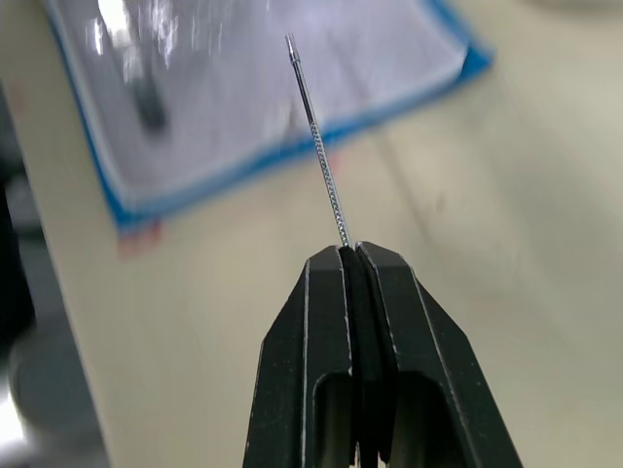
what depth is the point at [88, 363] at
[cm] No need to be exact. The depth is 15 centimeters.
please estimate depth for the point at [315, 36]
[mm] That's 181 millimeters.
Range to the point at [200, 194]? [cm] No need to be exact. 16 centimeters, roughly.
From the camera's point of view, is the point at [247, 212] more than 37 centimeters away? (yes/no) No
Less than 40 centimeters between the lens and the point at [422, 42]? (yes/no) Yes
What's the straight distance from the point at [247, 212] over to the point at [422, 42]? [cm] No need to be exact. roughly 12 centimeters
